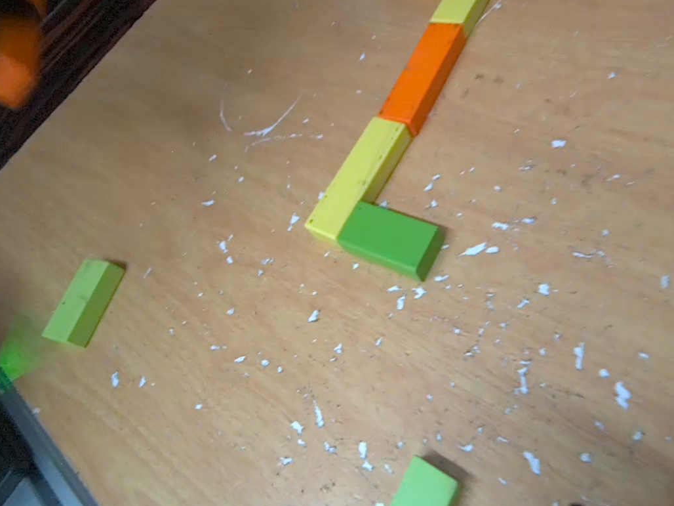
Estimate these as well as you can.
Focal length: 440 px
Prompt: I need the depth offset of the point at (342, 102) relative to the point at (555, 158), please. I need it in millimeters.
Response: approximately 113 mm

Prompt: How long would a straight line from the point at (605, 2) to the point at (342, 102) be? I need it in millimeters.
Response: approximately 201 mm

Prompt: How much farther than the point at (525, 476) is the point at (605, 2) from the camera? I need it in millimeters.
Response: approximately 104 mm

Prompt: In the actual world, the point at (398, 85) is how far from the point at (167, 137)? I need it in millimeters.
Response: approximately 234 mm

